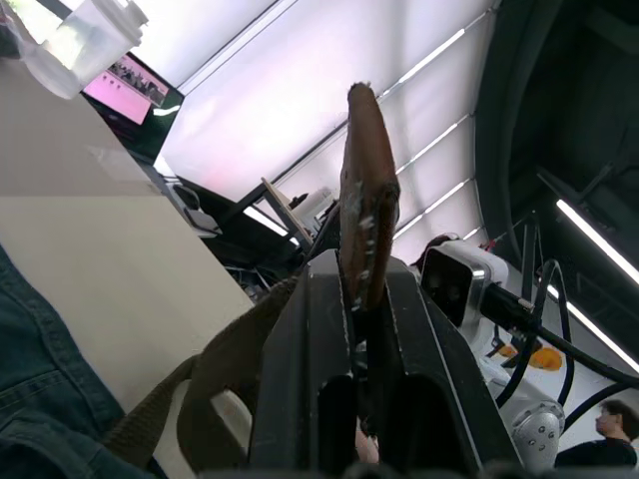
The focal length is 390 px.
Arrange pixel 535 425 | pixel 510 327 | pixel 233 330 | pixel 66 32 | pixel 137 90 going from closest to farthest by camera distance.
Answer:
pixel 233 330, pixel 510 327, pixel 535 425, pixel 66 32, pixel 137 90

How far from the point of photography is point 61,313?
0.896 ft

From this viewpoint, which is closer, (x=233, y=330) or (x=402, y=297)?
(x=402, y=297)

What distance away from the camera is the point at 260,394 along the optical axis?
0.194 ft

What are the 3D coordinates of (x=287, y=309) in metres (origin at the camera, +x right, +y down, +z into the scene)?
(-0.006, 0.013, 0.070)

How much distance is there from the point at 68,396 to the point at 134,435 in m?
0.05

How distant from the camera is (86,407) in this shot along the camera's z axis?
23.1 centimetres

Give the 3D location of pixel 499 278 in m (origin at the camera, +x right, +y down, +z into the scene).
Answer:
(0.107, 0.024, 0.230)

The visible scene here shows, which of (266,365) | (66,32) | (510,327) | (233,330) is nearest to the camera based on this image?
(266,365)

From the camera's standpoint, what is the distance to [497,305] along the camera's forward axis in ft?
0.73

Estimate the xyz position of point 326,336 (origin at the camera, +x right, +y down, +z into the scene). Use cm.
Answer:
(0.1, 1.6, 6.3)

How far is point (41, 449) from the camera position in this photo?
175 mm

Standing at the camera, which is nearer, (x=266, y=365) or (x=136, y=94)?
(x=266, y=365)

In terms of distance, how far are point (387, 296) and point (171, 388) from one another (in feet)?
0.91

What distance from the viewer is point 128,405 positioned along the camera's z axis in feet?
0.86

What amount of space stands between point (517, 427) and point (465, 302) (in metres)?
0.12

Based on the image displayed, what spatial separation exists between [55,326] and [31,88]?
37.2 centimetres

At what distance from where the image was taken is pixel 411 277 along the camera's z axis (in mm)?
76

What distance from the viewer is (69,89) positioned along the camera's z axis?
519mm

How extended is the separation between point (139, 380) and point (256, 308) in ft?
0.61

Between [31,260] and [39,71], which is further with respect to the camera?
[39,71]

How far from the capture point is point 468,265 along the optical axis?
0.23 metres

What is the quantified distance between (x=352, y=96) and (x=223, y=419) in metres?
0.14
